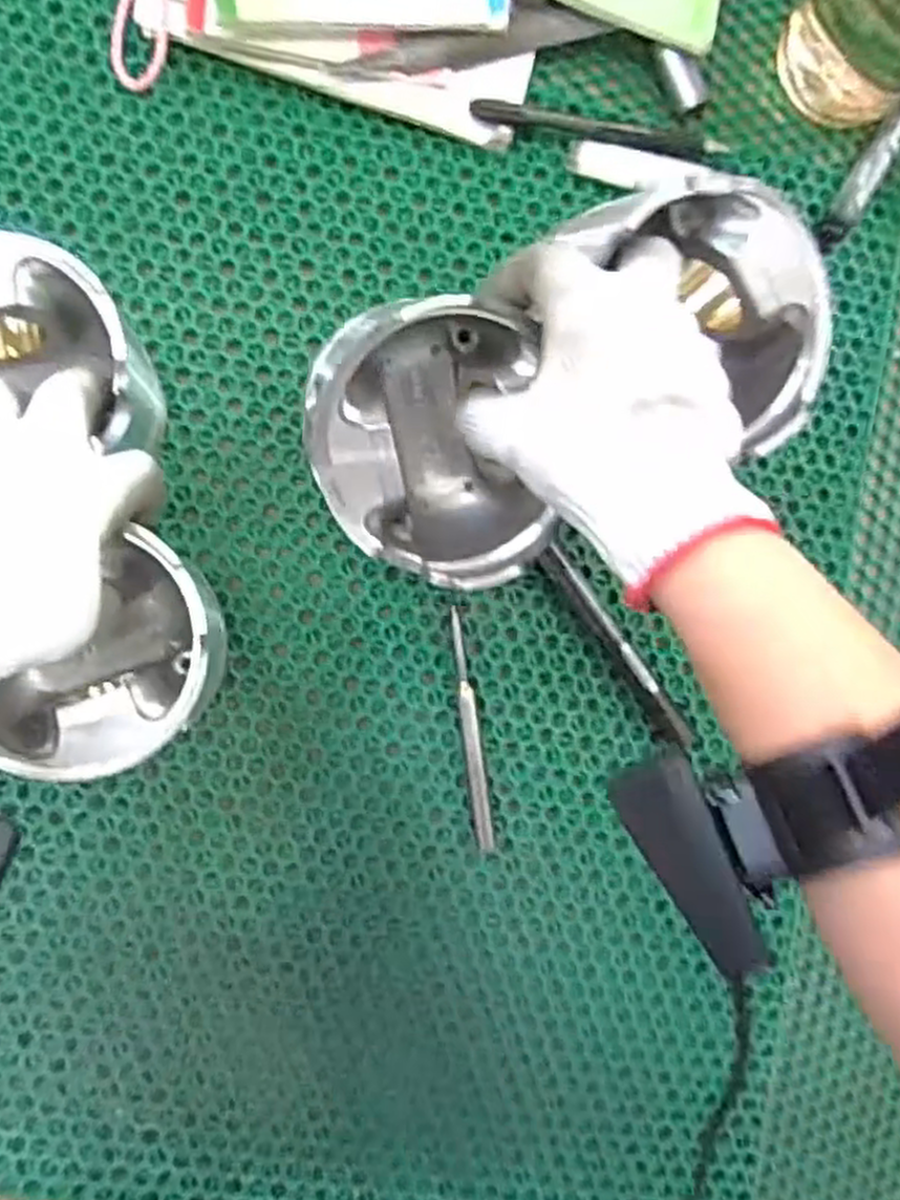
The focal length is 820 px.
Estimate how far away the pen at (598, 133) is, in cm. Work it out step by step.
Opposite edges: (469, 110), (727, 151)
True size across the line of sight ≈ 14.8 cm
Size in pixels = √((727 - 469)² + (151 - 110)²) = 261 px
Depth = focal length × true size / size in pixels = 820 × 14.8 / 261 = 46.5 cm
